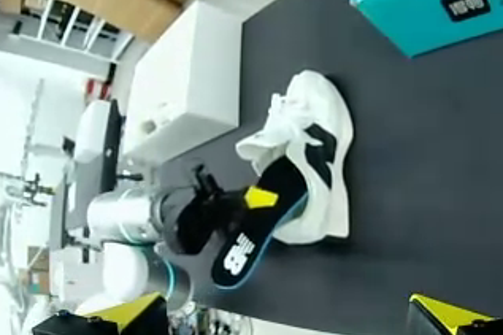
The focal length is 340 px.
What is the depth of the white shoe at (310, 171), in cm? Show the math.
True span ≈ 24.6 cm
Endpoints: (276, 93), (339, 237)
Span in the image = √((339 - 276)² + (237 - 93)²) = 157 px
Depth = focal length · true span / span in the image = 340 · 24.6 / 157 = 53.3 cm
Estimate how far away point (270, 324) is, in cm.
163.7
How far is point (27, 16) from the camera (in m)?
3.664
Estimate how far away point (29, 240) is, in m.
3.391
